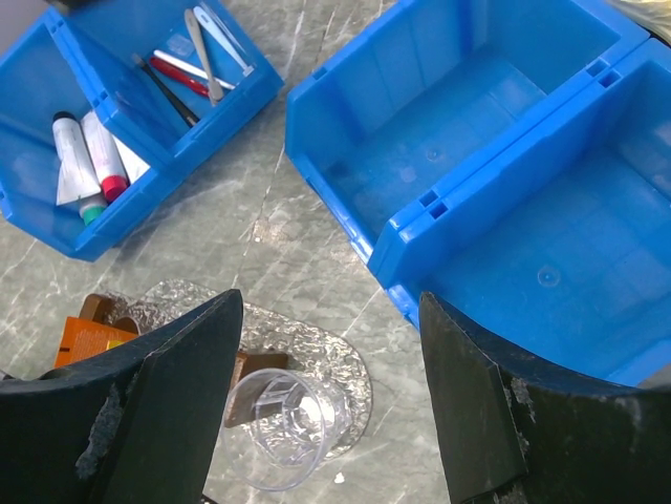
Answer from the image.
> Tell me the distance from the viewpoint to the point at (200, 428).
10.7 centimetres.
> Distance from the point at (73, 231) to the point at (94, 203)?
4.2 centimetres.
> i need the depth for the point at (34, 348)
51.1 centimetres.
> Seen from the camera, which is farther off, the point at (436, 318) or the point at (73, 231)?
The point at (73, 231).
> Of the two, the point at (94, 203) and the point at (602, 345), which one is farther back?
The point at (94, 203).
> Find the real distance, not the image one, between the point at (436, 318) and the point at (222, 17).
38.6 centimetres.
